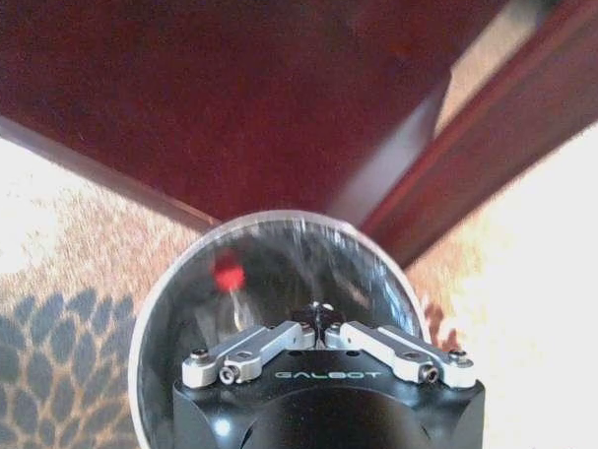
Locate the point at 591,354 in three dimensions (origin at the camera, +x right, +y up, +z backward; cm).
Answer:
(53.1, -23.7, -69.5)

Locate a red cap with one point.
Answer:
(229,274)

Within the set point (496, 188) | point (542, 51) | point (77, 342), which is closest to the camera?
point (542, 51)

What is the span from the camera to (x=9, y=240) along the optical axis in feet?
1.684

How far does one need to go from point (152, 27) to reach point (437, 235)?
20.71 inches

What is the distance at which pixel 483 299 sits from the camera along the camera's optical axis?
0.676 m

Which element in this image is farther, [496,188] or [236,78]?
[236,78]

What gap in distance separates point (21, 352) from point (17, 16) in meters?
0.465

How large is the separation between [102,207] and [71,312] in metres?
0.152

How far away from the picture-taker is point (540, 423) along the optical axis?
0.625 m

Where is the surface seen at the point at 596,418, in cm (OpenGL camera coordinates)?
(50.7, -33.2, -65.4)

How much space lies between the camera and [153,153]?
52.7 centimetres

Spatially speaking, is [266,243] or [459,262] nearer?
[266,243]

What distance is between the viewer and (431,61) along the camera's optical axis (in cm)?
68.5

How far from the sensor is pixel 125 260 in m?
0.542

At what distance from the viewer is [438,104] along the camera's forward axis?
69.0cm

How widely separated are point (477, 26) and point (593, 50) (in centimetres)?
45.1

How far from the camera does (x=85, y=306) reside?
1.670 feet
